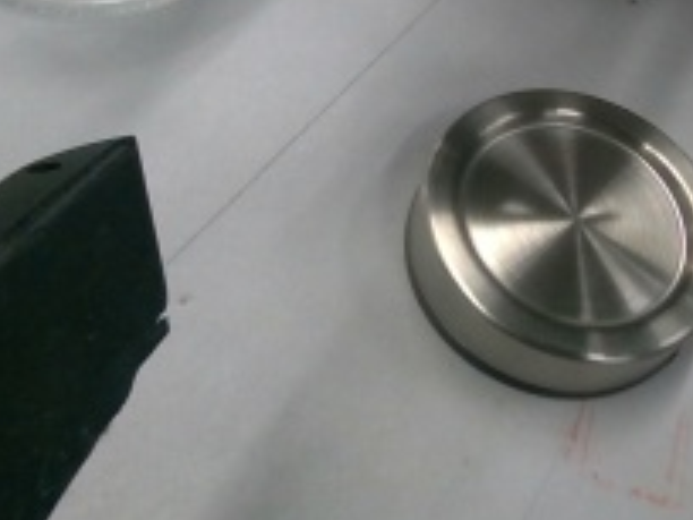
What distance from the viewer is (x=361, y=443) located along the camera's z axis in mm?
151

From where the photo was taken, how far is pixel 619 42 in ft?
0.701

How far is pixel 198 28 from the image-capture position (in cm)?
20.3

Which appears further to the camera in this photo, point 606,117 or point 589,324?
point 606,117

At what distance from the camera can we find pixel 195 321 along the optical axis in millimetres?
162

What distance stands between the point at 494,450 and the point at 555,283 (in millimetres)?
37

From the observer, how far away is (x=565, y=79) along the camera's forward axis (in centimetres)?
20.4

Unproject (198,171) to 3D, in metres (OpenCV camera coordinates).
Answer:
(-0.033, -0.021, 0.181)

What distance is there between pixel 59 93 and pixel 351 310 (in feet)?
0.291

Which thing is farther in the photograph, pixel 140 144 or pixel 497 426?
pixel 140 144

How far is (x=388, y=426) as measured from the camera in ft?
0.503

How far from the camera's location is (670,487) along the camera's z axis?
0.490ft

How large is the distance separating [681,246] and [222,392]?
104mm

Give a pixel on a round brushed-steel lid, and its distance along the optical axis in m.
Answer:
[565, 236], 0.158 m

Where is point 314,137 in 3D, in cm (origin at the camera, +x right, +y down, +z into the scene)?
(-0.7, -3.1, 18.8)

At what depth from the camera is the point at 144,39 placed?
20.0 cm

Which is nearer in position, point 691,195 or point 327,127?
point 691,195

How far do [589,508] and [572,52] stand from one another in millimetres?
130
